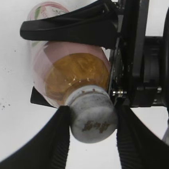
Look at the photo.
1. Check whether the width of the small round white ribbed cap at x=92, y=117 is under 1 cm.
No.
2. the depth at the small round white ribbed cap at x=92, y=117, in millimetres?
Approx. 107 mm.
